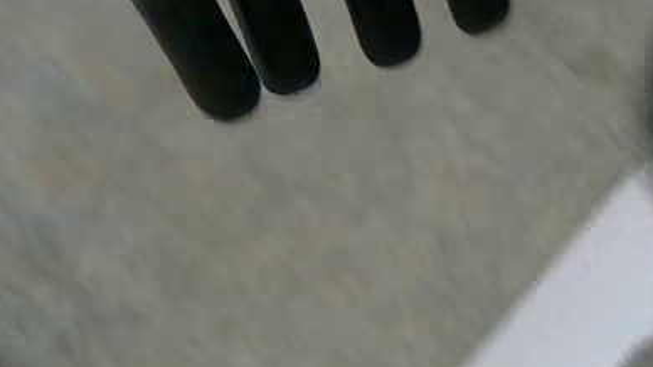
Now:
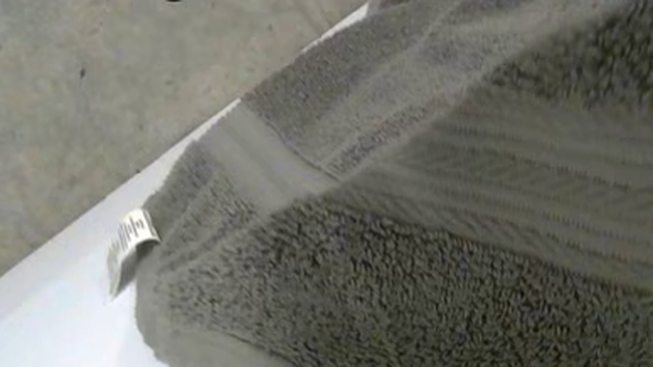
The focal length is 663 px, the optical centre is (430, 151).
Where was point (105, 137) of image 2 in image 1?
[468, 298]
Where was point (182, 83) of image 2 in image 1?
[523, 235]
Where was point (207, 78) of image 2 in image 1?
[544, 226]
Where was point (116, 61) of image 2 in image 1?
[467, 228]
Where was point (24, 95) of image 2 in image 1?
[400, 274]
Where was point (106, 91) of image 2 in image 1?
[463, 257]
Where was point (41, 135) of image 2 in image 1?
[418, 306]
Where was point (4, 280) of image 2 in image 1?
out of view
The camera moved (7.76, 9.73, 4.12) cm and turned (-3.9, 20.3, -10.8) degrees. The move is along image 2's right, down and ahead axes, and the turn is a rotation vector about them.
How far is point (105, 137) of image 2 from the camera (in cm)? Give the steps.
Same point in image 1: (468, 298)
Lens distortion: small
Without the rotation = (468, 298) rotated by (3.9, -20.3, 10.8) degrees = (204, 239)
Shift in y = 239 − 137 = 102 px
Pixels from centre = 239 − 151 = 88 px
Depth = (focal length × move down − pixels from centre × move ahead) ÷ shift = (663 × 9.73 − 88 × 4.12) ÷ 102 = (6450.99 − 362.56) ÷ 102 = 6088.43 ÷ 102 = 59.7 cm
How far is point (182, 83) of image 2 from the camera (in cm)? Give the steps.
Same point in image 1: (523, 235)
Lens distortion: small
Without the rotation = (523, 235) rotated by (3.9, -20.3, 10.8) degrees = (273, 184)
Shift in y = 184 − 83 = 101 px
Pixels from centre = 184 − 151 = 33 px
Depth = (focal length × move down − pixels from centre × move ahead) ÷ shift = (663 × 9.73 − 33 × 4.12) ÷ 101 = (6450.99 − 135.96) ÷ 101 = 6315.03 ÷ 101 = 62.5 cm
